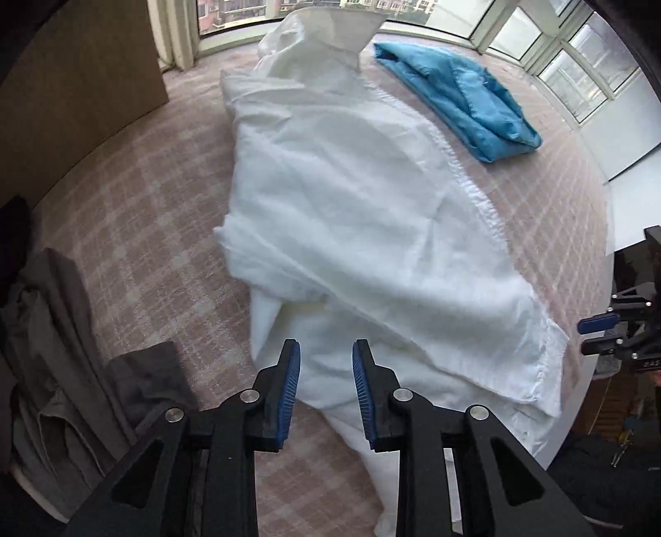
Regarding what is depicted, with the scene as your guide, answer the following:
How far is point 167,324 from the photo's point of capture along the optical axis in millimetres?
156

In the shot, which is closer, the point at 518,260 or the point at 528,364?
the point at 528,364

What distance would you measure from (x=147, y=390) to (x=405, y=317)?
18.5 centimetres

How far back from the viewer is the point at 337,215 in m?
0.163

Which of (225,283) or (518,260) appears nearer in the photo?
(225,283)

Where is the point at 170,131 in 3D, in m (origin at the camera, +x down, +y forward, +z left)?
(-0.154, 0.196, 0.165)

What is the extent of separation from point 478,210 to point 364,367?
0.194 meters

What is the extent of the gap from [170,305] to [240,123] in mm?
151

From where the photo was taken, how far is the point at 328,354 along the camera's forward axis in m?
0.154

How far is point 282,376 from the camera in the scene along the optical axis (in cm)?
9.1

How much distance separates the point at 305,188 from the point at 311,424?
0.531ft

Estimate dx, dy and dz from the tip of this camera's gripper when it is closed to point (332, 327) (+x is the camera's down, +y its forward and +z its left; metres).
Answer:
(-0.004, 0.025, -0.003)

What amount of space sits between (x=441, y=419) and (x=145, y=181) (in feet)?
0.893

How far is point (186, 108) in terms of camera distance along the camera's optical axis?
0.206 meters

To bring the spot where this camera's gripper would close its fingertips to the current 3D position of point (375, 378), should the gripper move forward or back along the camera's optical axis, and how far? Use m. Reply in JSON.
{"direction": "back", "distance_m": 0.040}

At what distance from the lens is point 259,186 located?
0.512ft

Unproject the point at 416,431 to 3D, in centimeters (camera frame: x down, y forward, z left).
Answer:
(4.4, 6.0, -2.6)

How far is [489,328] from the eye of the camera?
0.546 ft

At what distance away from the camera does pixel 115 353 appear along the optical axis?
0.461ft

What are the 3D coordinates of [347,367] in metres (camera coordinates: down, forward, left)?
(0.056, 0.152, -0.012)

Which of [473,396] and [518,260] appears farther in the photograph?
[518,260]

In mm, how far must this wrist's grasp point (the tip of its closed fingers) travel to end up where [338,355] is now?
28

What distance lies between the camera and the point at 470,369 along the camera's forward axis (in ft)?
0.535

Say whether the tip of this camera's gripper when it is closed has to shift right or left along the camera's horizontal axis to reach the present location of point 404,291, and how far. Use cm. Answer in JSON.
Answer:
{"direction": "right", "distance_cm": 4.9}

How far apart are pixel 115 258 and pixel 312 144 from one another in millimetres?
189
